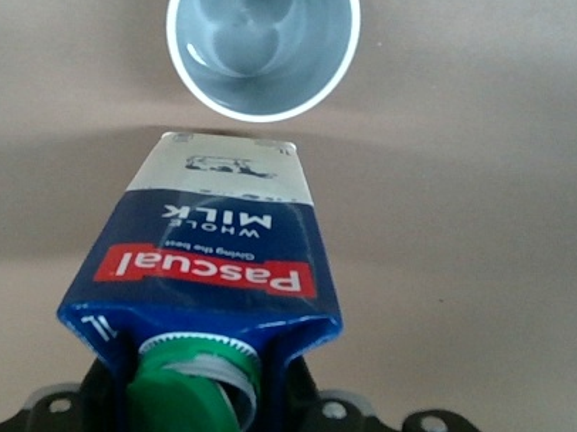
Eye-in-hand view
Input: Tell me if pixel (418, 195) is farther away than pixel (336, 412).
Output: Yes
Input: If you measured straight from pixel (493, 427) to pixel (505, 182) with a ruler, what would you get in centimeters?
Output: I'd say 21.1 centimeters.
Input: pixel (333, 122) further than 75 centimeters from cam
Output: No
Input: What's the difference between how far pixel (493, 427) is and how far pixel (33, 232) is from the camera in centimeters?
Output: About 12.3 centimeters further away.
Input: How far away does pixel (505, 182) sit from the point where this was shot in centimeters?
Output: It's roughly 38.5 centimeters from the lens.
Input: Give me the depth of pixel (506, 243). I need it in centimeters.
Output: 40.5 centimeters.
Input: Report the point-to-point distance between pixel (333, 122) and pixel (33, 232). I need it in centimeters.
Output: 20.7 centimeters or so.
